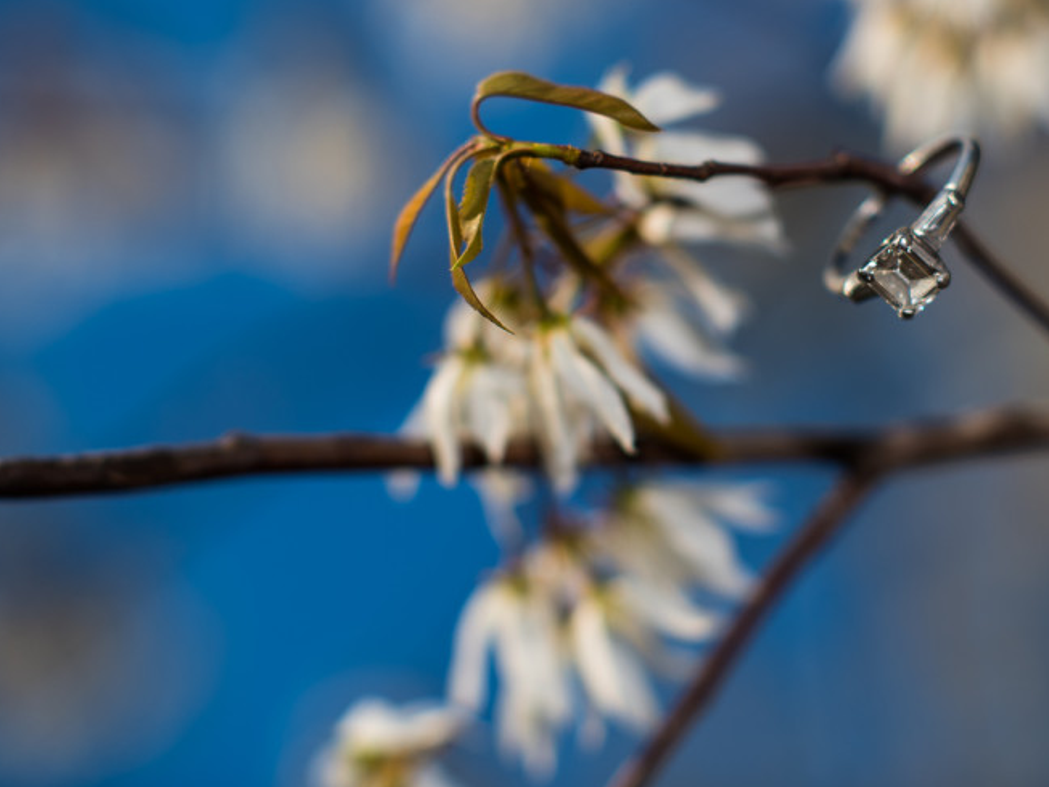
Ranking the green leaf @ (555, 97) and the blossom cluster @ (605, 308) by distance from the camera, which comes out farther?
The blossom cluster.
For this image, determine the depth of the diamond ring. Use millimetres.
Around 150 millimeters.
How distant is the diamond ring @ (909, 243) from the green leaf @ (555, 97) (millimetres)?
Around 35 millimeters.
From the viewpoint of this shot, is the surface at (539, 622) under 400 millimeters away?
Yes.
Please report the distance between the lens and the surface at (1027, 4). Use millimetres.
Around 249 millimeters.
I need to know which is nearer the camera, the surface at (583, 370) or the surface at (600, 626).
The surface at (583, 370).
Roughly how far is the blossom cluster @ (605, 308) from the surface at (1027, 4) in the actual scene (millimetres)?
Around 102 millimeters.
